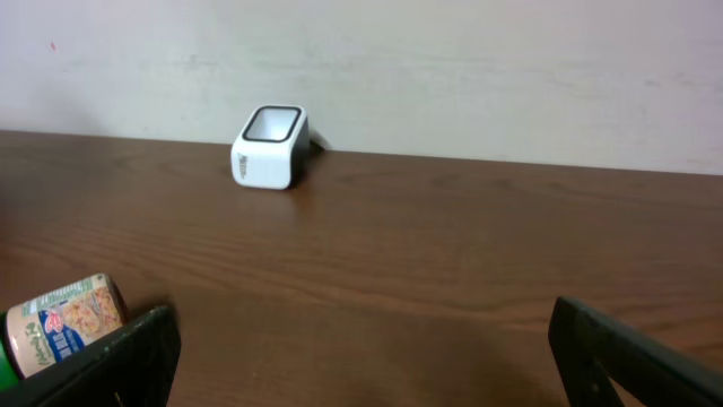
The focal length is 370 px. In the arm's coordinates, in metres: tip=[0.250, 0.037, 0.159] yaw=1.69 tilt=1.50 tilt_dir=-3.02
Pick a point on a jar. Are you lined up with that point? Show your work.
Jar: at (51, 326)
Spot straight below the gripper: below the picture
Offset right in the picture ≈ -0.203 m
Offset up in the picture ≈ 0.101 m
Picture right, in the arm's axes = (cos(yaw), sin(yaw)) = (cos(1.69), sin(1.69)) = (-0.119, 0.993)
Picture up, in the arm's axes = (-sin(yaw), cos(yaw)) = (-0.993, -0.119)
Move = offset right · picture right + offset up · picture up = -0.203 · (-0.119, 0.993) + 0.101 · (-0.993, -0.119) = (-0.076, -0.214) m
Goal = tip + move = (0.250, 0.037) + (-0.076, -0.214) = (0.174, -0.177) m
Distance to move = √((-0.076)² + (-0.214)²) = 0.227 m
Lined up (within 0.02 m)? 0.227 ≥ 0.02, so no
